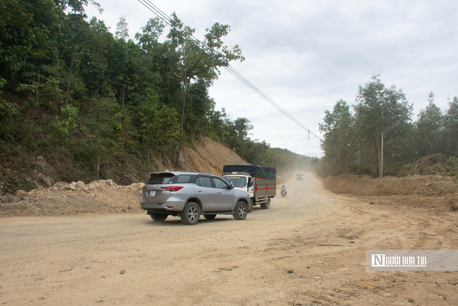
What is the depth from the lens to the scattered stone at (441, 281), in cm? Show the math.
Edge pixels: (435, 281), (447, 281)
Real span across the line of sight ≈ 19.2 cm
Span in pixels = 447 − 435 = 12 px
Focal length ≈ 270 px
Distance from the camera = focal length × real span ÷ span in pixels = 270 × 19.2 ÷ 12 = 432.0 cm
